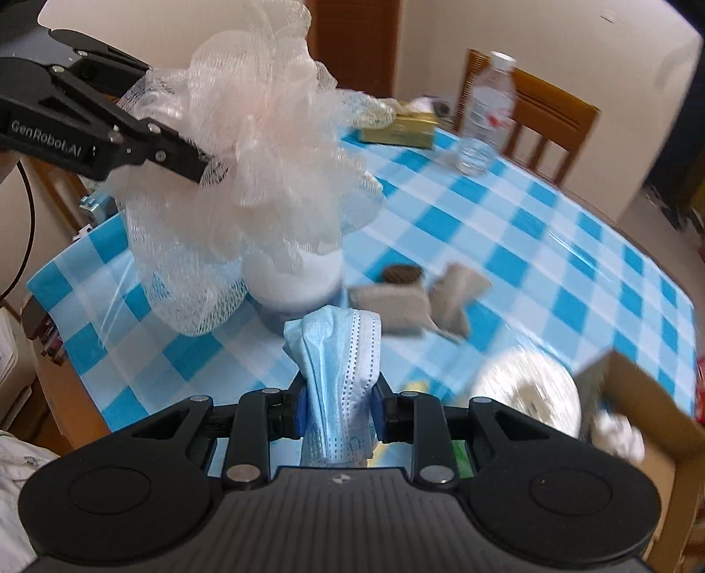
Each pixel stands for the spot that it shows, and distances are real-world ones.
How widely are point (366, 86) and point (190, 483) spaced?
243.5cm

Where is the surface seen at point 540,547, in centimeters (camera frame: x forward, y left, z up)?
(3.2, -3.0, -3.7)

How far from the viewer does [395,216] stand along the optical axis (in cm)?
44.0

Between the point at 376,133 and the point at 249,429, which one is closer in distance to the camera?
the point at 249,429

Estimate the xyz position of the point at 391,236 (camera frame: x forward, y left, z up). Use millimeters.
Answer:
(420, -65, 87)

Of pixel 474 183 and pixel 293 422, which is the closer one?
pixel 293 422

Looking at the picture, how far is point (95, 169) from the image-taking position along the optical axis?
0.084m

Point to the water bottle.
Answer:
(485, 115)

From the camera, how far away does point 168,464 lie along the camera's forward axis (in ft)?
0.174

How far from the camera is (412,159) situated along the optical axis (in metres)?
0.521

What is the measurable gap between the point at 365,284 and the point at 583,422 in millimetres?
277

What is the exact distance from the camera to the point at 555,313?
0.361 m

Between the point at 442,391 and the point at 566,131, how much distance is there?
78.6 centimetres

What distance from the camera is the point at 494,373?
0.217 metres

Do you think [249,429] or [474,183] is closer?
[249,429]

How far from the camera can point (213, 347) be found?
0.332m

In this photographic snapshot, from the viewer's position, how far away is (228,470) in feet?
0.184

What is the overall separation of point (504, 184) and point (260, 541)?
599mm
